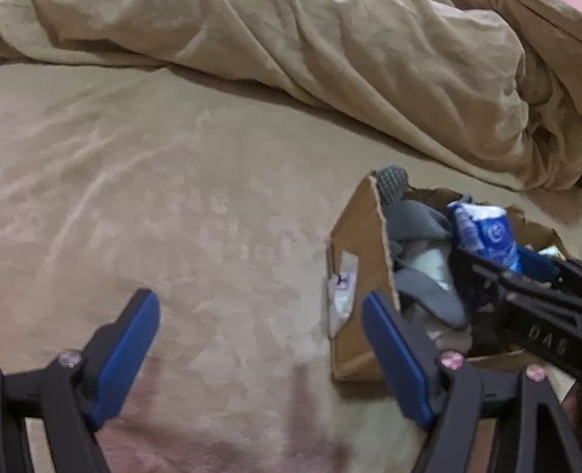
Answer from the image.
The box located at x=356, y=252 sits 19.6 cm from the camera.
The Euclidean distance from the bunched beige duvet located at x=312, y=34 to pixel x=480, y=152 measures 27.8 cm.
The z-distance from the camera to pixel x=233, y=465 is 14.0 cm.
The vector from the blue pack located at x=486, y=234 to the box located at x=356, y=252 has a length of 9.0 cm.
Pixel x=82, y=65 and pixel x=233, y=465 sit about 47.3 cm from each other.
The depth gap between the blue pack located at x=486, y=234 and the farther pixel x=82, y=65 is 13.8 cm.
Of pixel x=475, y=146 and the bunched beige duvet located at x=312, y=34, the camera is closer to the bunched beige duvet located at x=312, y=34.
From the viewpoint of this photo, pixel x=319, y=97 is 35.2 cm away.
